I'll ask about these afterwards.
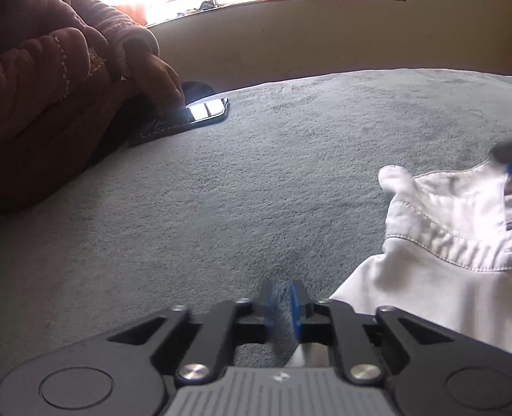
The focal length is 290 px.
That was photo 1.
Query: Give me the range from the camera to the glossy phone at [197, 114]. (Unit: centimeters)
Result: 40.5 centimetres.
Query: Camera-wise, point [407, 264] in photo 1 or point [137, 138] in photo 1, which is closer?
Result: Point [407, 264] in photo 1.
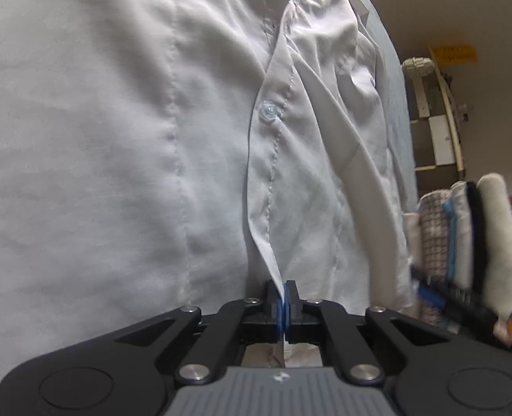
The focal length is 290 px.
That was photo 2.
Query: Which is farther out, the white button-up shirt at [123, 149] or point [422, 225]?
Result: Point [422, 225].
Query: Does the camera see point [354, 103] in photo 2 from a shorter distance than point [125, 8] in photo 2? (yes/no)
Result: No.
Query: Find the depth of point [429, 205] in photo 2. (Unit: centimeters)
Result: 48.2 centimetres.
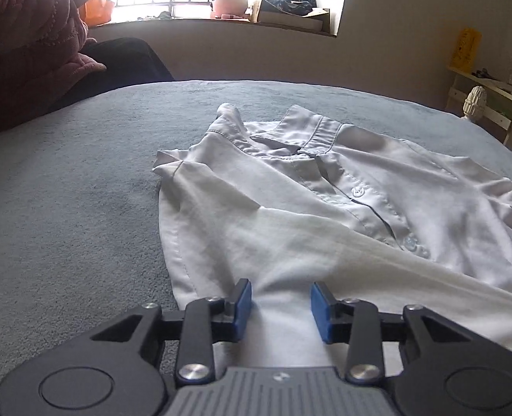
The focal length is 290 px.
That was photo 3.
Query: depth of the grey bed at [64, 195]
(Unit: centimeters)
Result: 22.4 centimetres.
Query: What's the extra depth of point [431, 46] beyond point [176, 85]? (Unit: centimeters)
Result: 62.3 centimetres.
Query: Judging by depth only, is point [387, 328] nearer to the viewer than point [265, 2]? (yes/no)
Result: Yes.
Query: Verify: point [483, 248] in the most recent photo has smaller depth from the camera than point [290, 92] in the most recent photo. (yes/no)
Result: Yes.
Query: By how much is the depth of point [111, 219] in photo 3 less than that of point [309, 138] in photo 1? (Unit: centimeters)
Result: 9.0 centimetres.
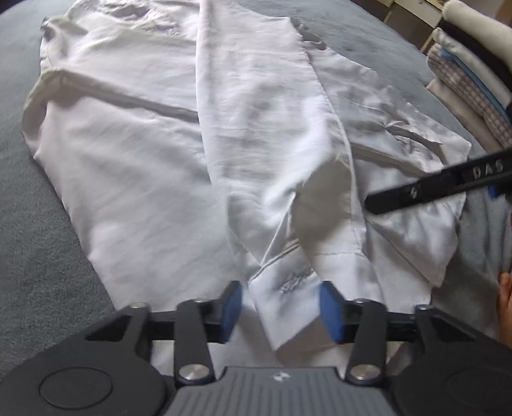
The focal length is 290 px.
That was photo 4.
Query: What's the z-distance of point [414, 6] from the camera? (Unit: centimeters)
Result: 99.9 centimetres.
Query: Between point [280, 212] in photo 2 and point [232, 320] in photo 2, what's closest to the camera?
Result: Point [232, 320] in photo 2.
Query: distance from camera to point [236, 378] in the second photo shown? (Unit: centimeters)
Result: 5.7 centimetres.
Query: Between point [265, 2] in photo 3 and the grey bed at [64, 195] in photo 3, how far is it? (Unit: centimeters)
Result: 144.1 centimetres.
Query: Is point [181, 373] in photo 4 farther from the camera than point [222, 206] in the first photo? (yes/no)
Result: No.
